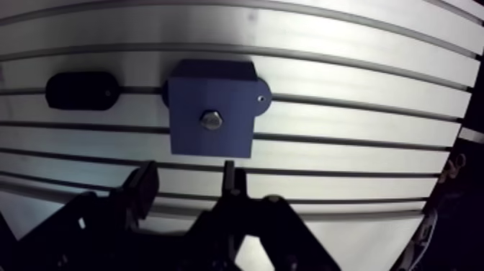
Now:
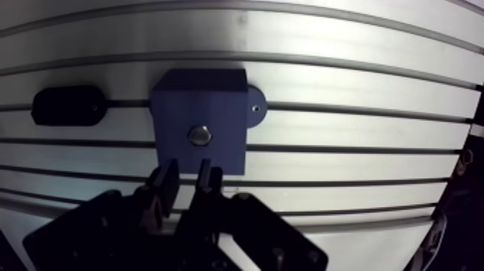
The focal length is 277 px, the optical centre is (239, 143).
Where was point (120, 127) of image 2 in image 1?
[131, 113]
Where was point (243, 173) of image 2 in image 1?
[249, 159]
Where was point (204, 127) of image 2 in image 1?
[216, 113]
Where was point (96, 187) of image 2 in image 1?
[104, 172]
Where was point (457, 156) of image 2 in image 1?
[448, 153]
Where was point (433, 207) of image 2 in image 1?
[424, 202]
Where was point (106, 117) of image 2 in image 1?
[119, 102]
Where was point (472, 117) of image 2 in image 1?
[462, 116]
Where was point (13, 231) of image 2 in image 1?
[13, 215]
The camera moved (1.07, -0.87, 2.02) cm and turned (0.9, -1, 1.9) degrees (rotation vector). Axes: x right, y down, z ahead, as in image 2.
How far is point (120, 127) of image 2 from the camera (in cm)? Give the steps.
In image 1: (131, 113)
Lens distortion: too large to triangulate
Depth by eye ≈ 29.1 cm
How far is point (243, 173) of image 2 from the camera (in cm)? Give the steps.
In image 1: (249, 159)
Lens distortion: small
With the camera's turn undone = (249, 159) rotated by (-0.9, 1, -1.9) degrees = (254, 163)
Parallax in x = 254 − 243 = 11 px
Pixels from centre = 254 − 239 = 15 px
Depth = (focal length × move right − pixels from centre × move ahead) / parallax = (277 × 1.07 − 15 × 2.02) / 11 = (296.39 − 30.3) / 11 = 266.09 / 11 = 24.2 cm
